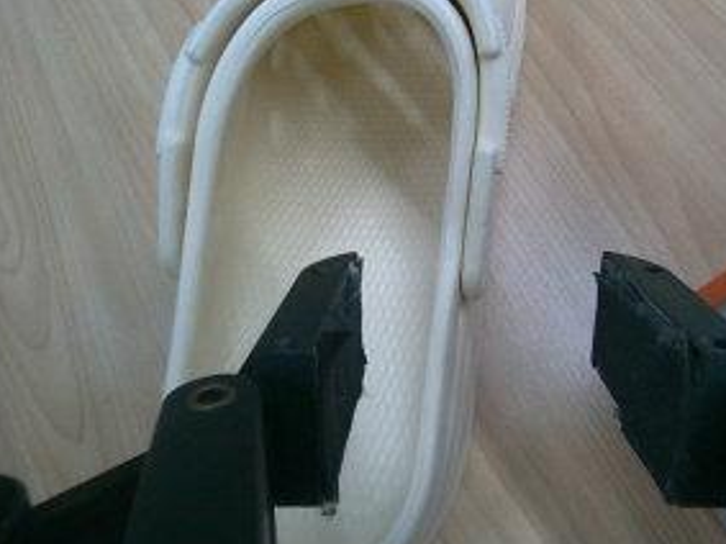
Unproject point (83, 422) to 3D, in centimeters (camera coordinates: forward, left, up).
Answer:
(21.3, 9.9, -5.4)

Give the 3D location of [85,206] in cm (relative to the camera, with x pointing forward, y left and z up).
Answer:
(24.4, 11.2, 2.7)

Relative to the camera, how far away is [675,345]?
71 mm

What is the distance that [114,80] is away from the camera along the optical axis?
10.38 inches

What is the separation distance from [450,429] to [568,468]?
6.0 cm

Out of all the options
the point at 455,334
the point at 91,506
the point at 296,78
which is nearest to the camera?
the point at 91,506

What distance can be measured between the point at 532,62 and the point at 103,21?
0.201 meters

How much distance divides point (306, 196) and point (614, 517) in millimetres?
145

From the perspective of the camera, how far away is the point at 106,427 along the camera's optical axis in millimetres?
211

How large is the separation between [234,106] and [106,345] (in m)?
0.120

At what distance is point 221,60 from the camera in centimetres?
14.0

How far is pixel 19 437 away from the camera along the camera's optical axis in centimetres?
21.6

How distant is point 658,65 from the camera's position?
21.5cm

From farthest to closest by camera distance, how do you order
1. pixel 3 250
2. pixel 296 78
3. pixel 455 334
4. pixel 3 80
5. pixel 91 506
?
pixel 3 80
pixel 3 250
pixel 296 78
pixel 455 334
pixel 91 506

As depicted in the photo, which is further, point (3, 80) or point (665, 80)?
point (3, 80)

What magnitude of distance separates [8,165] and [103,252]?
0.067 meters

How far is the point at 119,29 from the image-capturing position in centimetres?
27.4

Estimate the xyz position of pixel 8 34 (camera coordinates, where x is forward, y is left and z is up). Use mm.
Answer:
(285, 167, 113)

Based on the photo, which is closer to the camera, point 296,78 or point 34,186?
point 296,78

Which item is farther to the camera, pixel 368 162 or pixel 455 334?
pixel 368 162

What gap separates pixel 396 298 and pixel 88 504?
0.115 metres

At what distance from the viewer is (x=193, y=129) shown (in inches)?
5.82

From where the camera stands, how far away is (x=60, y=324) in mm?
228
